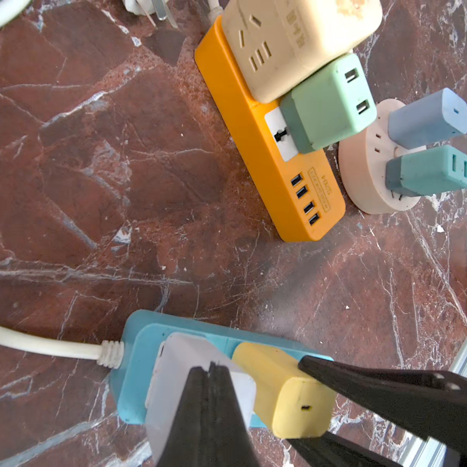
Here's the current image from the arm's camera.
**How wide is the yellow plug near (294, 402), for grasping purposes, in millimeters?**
29 mm.

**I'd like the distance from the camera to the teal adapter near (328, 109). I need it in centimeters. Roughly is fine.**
16 cm.

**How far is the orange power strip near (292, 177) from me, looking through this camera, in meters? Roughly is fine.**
0.19 m.

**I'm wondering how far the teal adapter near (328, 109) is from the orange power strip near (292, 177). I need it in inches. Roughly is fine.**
2 in.

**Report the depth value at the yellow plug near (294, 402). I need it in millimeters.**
127 mm.

